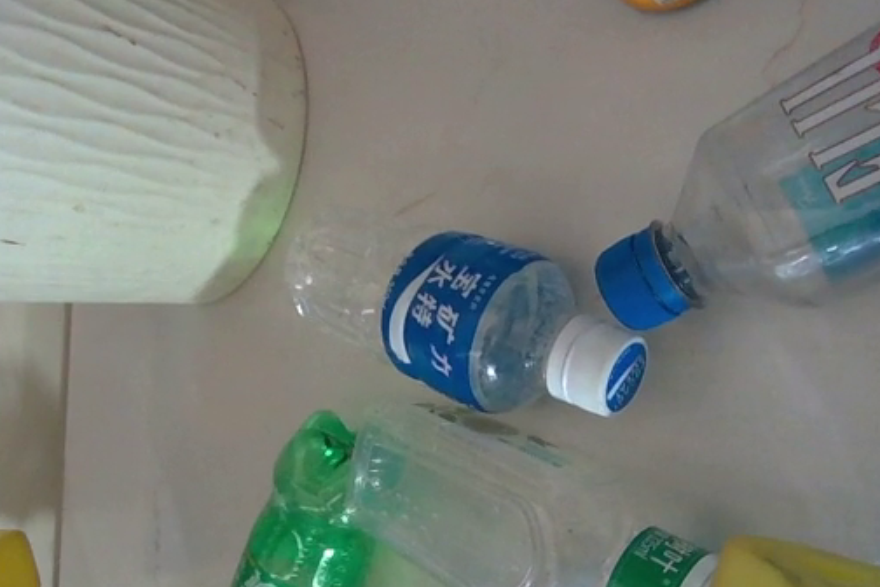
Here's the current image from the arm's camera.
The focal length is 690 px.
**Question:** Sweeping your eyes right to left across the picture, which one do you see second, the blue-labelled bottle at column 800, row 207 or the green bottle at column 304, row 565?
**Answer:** the green bottle

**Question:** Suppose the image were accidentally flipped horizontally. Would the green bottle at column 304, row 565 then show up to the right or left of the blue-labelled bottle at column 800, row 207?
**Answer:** right

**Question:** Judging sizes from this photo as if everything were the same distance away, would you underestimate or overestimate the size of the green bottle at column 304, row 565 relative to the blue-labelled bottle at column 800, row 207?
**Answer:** underestimate

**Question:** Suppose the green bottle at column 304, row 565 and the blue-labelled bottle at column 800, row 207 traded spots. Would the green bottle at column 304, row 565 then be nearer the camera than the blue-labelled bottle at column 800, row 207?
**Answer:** yes

